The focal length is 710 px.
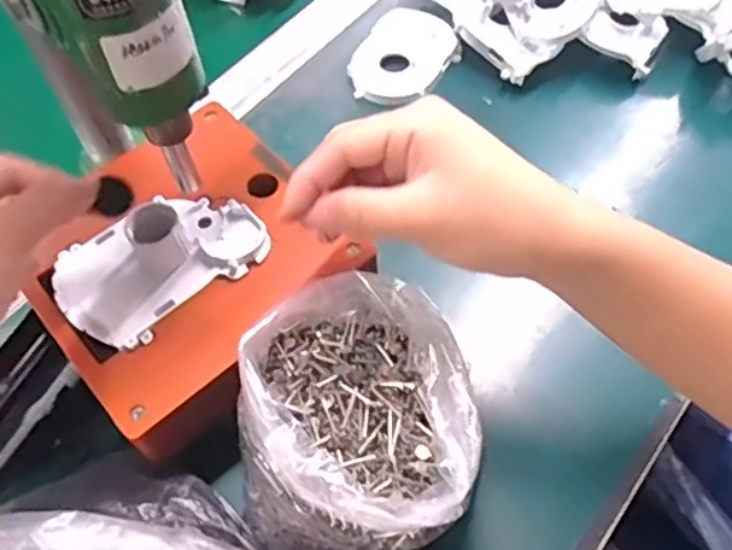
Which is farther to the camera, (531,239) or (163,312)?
(163,312)

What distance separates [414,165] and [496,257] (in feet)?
0.160

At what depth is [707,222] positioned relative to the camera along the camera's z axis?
1.485 feet

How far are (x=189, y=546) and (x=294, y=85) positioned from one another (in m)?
0.354

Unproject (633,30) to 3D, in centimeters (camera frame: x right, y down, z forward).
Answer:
(19.5, -17.8, 51.6)

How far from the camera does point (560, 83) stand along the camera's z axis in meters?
0.508

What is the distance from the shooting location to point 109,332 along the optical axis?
0.349 metres

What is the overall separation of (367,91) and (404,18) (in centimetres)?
6.8

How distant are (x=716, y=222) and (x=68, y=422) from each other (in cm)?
40.1

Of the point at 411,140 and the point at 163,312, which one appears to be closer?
the point at 411,140

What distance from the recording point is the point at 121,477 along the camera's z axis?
13.54 inches

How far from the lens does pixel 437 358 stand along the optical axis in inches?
12.32

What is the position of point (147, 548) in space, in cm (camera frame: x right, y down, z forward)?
(-9.1, 11.4, 30.0)

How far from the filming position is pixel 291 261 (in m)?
0.363

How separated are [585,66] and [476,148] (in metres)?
0.289

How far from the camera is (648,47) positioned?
0.515 m

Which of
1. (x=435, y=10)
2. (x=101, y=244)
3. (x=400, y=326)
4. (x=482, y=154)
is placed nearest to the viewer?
(x=482, y=154)

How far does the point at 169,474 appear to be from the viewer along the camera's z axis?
35.9cm

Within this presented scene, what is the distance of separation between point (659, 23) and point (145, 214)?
398mm

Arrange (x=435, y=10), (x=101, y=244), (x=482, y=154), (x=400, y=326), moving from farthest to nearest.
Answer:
(x=435, y=10) → (x=101, y=244) → (x=400, y=326) → (x=482, y=154)

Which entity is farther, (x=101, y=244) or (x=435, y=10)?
(x=435, y=10)

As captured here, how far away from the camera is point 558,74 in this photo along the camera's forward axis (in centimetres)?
50.8

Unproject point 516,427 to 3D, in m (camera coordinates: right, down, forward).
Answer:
(0.093, 0.094, 0.439)
